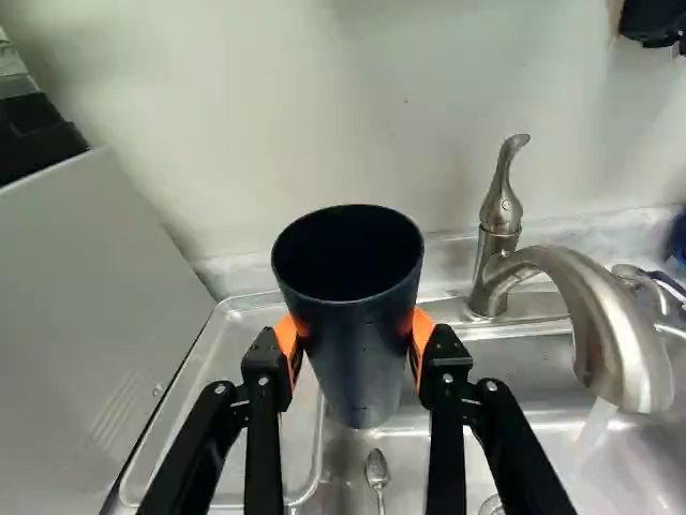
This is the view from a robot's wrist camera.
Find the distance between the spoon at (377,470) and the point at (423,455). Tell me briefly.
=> 8.6 cm or so.
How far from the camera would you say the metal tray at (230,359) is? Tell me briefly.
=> 46.3 cm, roughly.
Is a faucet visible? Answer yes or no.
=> Yes
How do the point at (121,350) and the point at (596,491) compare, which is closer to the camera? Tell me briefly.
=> I'd say the point at (121,350).
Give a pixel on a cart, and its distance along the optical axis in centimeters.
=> I can't spot any cart.
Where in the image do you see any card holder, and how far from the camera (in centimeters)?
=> I can't spot any card holder.
